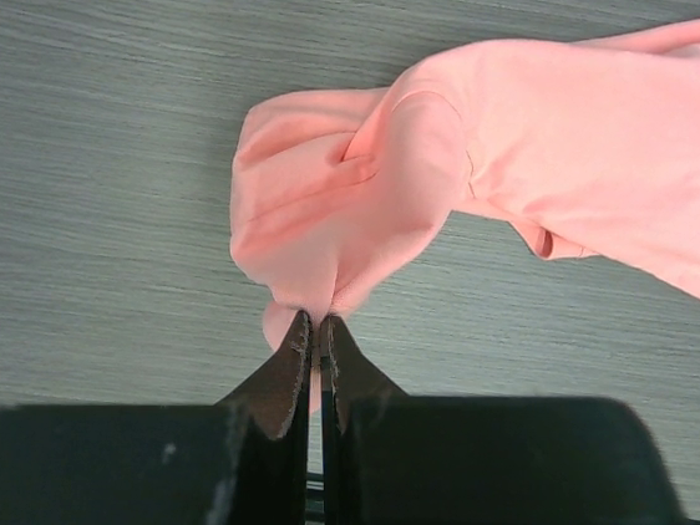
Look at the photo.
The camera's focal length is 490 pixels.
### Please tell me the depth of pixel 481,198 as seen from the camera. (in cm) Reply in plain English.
Pixel 481,198 sits 29.9 centimetres from the camera.

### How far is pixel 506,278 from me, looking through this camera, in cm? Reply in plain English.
Pixel 506,278 appears at a camera distance of 32.4 centimetres.

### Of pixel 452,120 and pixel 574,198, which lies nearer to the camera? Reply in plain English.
Measured from the camera, the closer of pixel 452,120 and pixel 574,198 is pixel 452,120.

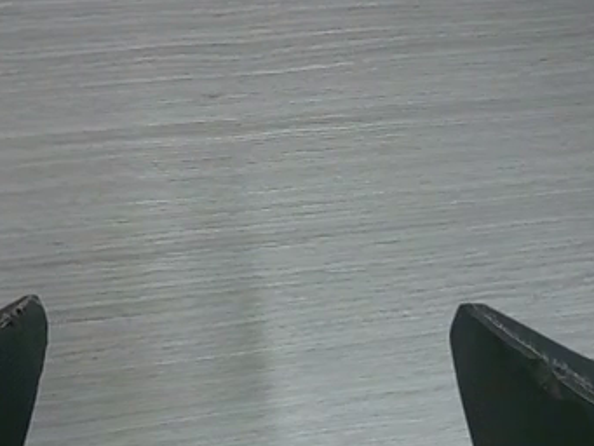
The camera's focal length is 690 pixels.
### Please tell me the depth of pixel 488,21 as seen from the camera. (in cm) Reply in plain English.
Pixel 488,21 sits 41.7 centimetres from the camera.

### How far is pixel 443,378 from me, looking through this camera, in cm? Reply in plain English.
Pixel 443,378 appears at a camera distance of 37.1 centimetres.

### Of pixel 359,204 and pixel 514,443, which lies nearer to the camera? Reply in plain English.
Measured from the camera, the closer of pixel 359,204 and pixel 514,443 is pixel 514,443.

